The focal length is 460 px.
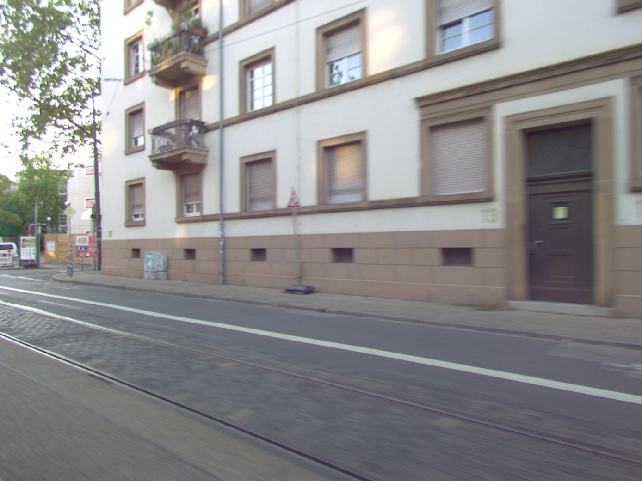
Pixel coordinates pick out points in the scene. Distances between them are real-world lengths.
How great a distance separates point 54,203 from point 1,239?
721 inches

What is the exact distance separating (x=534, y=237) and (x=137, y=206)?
16878 millimetres

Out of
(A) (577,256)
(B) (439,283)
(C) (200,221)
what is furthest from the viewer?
(C) (200,221)

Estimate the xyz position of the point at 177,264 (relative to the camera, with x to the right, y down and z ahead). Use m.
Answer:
(-5.63, 0.94, 18.12)

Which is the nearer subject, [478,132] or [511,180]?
[511,180]

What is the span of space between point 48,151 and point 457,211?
29129 millimetres

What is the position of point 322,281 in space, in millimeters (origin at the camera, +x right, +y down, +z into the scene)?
(28, 1137, 13115)

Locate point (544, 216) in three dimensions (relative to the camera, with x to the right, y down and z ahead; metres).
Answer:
(4.58, -0.48, 9.47)

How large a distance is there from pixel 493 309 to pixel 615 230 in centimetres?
264

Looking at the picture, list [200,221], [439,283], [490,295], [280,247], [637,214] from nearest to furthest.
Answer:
[637,214]
[490,295]
[439,283]
[280,247]
[200,221]

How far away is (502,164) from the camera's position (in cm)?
972

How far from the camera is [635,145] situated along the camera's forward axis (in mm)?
8189

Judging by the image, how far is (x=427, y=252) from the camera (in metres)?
10.9

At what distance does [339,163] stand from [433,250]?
380 centimetres

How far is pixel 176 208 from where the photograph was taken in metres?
18.1

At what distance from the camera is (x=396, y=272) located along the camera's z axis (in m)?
11.5

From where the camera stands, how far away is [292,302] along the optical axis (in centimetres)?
1147

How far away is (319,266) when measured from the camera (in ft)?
43.3

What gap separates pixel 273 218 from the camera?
14452 millimetres

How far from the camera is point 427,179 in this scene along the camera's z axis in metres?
11.0

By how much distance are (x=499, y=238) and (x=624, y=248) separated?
2245mm

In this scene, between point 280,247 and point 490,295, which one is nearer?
point 490,295

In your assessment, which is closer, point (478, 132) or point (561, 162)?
point (561, 162)
